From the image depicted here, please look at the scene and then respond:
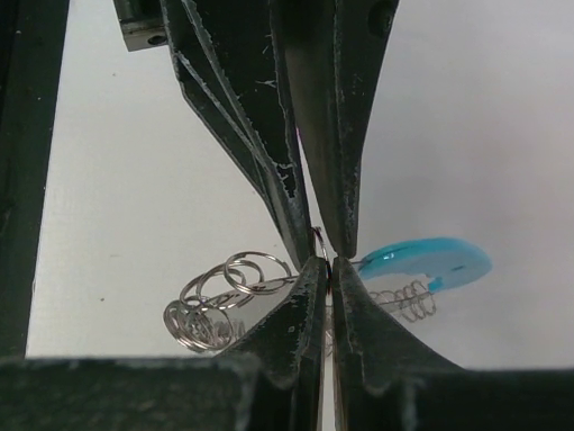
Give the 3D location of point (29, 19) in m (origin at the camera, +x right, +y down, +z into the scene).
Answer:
(-0.167, -0.128, 0.331)

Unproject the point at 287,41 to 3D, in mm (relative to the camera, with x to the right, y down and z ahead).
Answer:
(0, -50, 140)

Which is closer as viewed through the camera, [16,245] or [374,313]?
[374,313]

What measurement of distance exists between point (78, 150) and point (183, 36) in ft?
0.64

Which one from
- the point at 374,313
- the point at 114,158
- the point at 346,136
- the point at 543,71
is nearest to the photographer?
the point at 374,313

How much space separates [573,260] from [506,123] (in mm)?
119

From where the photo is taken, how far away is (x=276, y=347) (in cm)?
8.3

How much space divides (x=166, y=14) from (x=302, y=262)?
0.08m

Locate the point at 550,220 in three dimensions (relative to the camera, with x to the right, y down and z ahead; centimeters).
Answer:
(20.5, 0.4, 35.5)

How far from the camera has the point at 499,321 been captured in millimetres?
324

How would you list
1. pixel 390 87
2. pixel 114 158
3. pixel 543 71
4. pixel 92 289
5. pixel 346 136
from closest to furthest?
pixel 346 136 < pixel 92 289 < pixel 114 158 < pixel 390 87 < pixel 543 71

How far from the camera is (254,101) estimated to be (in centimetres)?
12.2

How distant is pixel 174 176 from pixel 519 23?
0.32 m

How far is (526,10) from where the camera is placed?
16.15 inches

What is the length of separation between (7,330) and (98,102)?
143 millimetres

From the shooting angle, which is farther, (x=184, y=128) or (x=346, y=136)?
(x=184, y=128)

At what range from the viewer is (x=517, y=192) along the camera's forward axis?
0.36 m

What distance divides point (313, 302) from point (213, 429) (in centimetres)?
7.4

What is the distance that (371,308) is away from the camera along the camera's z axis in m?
0.10

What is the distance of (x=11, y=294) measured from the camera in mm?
284

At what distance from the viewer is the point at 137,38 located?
0.16m

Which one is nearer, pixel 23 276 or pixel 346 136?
pixel 346 136

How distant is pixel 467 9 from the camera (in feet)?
1.30
